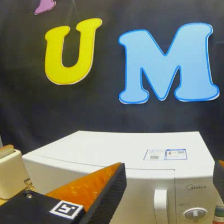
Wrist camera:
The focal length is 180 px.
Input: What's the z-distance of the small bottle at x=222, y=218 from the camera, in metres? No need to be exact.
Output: 0.26 m
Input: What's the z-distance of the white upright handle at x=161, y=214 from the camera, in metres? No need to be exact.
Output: 0.25 m
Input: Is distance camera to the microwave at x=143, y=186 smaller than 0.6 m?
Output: yes
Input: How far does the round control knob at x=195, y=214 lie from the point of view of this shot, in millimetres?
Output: 243 mm
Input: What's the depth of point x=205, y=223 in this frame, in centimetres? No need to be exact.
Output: 25 cm
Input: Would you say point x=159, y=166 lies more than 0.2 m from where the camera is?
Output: yes
